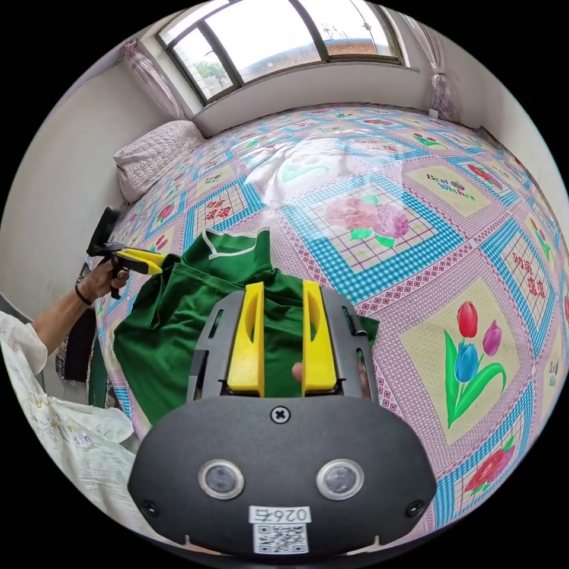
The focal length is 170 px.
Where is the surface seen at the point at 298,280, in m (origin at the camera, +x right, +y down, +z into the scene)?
(0.021, -0.012, 0.282)

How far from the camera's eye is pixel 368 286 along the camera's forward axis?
25.0 cm

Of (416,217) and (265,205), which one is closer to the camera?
(416,217)

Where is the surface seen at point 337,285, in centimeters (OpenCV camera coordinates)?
(8.5, -0.3, 26.7)

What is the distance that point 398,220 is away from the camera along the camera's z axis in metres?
0.284

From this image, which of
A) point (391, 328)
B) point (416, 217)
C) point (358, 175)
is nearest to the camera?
point (391, 328)

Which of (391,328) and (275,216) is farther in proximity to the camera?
(275,216)

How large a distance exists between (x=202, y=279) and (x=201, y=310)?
0.067 metres

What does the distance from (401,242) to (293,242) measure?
21.6 cm

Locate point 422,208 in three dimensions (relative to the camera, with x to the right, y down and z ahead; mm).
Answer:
(312, -182, 278)

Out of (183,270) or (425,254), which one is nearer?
(425,254)

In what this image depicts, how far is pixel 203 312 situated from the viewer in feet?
1.000

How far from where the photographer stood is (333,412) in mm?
45

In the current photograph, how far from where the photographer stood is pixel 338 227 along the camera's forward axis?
31.9 centimetres

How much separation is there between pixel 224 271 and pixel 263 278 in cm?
10.1

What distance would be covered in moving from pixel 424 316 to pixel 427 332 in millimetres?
25

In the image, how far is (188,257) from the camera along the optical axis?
1.215ft

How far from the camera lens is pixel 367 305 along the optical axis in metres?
0.239

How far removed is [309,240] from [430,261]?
0.238m

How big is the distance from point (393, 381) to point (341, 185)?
0.446 m

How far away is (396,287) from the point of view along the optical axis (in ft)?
0.767

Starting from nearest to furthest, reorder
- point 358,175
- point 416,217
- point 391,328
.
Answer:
point 391,328 < point 416,217 < point 358,175

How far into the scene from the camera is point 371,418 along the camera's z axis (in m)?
0.042
